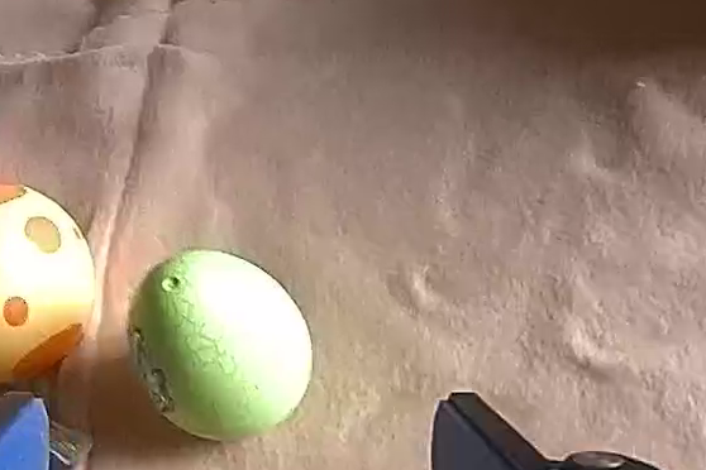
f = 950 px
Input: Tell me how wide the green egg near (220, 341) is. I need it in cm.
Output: about 4.5cm
